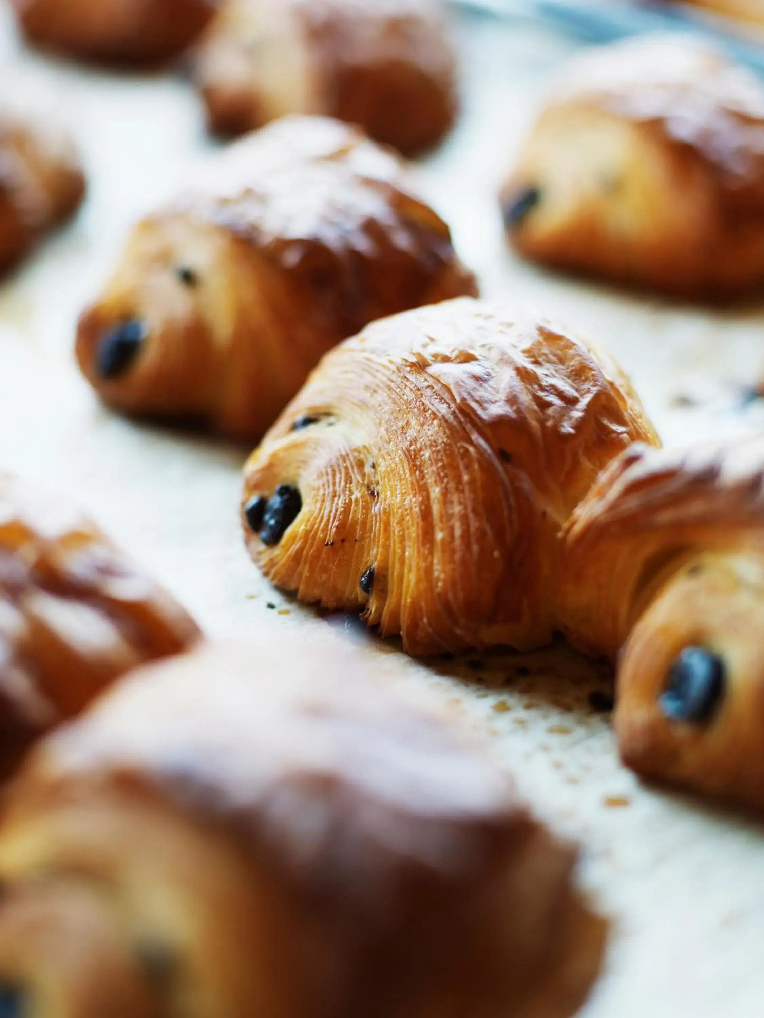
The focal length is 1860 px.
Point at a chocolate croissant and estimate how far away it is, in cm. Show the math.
Location: (438, 473)
Edges: (274, 580), (609, 360)
Size in pixels = √((609 − 274)² + (580 − 360)²) = 401 px
Actual size ≈ 8.5 cm
Depth = focal length × actual size / size in pixels = 1860 × 8.5 / 401 = 39.4 cm
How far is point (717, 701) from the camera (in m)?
0.346
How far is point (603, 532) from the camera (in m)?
0.365
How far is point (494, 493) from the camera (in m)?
0.383
